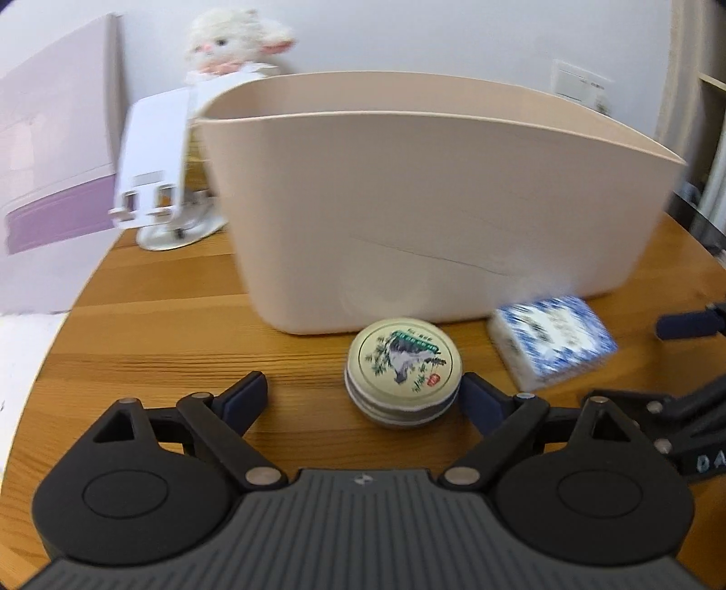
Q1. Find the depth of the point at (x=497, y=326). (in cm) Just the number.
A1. 16.8

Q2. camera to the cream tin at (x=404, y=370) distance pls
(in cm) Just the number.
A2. 13.5

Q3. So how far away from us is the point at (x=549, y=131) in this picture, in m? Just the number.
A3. 0.099

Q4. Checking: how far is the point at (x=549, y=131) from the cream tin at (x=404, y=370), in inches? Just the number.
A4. 4.3

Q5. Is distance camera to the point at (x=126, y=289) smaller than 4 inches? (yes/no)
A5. no

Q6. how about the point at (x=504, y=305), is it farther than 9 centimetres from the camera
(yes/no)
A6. yes

